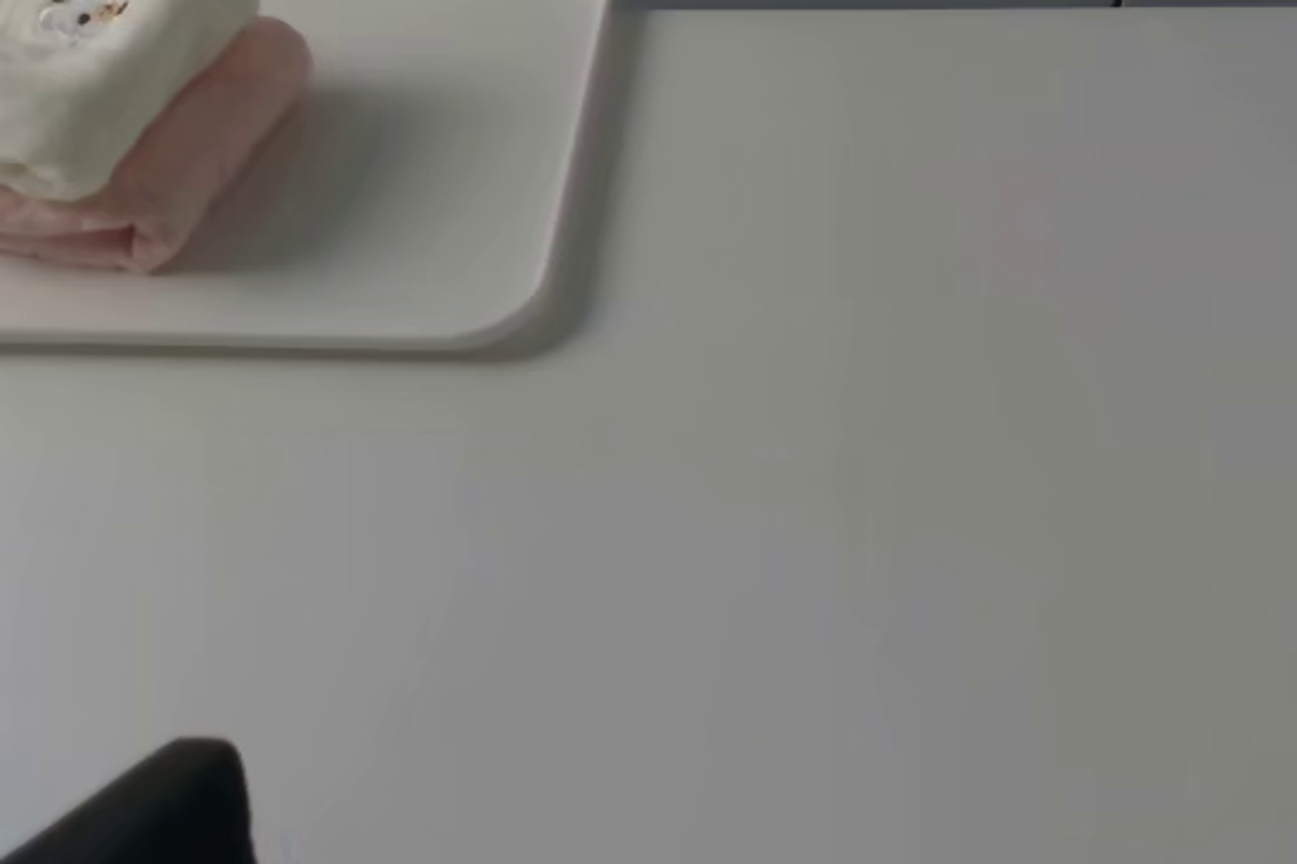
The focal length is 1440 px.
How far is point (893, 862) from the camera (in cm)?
38.6
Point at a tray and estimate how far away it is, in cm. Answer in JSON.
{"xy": [396, 218], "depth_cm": 56.3}
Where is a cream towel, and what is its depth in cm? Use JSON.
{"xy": [112, 20], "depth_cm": 54.5}
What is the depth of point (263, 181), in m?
0.58
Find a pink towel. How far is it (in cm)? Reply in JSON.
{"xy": [133, 226], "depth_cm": 53.1}
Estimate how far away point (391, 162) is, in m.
0.58
